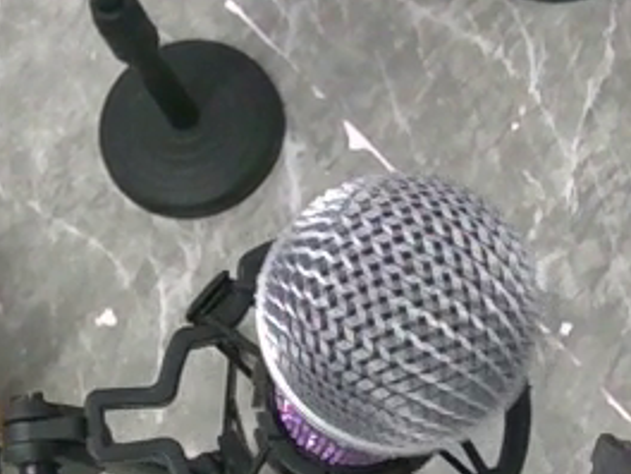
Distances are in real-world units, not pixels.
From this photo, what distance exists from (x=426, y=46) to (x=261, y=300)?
46.1 centimetres

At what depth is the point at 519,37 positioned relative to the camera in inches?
24.30

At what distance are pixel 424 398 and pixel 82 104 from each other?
50.8 cm

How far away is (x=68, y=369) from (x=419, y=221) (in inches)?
17.77

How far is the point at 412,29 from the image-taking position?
0.628m

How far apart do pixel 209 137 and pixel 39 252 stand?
0.402 feet

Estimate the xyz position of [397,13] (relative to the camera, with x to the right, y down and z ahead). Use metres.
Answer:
(0.050, -0.133, 0.633)

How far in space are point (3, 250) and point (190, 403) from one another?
0.151m

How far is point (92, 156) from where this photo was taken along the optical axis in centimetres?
63.2

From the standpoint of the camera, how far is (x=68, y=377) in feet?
1.937

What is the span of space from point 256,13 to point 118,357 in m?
0.226

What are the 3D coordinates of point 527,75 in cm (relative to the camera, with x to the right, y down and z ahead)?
(12.3, -9.3, 60.9)

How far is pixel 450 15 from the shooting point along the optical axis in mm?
628

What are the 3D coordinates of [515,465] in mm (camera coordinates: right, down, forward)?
(54, 61, 272)

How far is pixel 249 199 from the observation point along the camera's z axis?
60.9cm

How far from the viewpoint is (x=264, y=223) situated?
60.3 centimetres

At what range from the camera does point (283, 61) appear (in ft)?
2.081

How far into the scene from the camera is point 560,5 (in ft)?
2.034
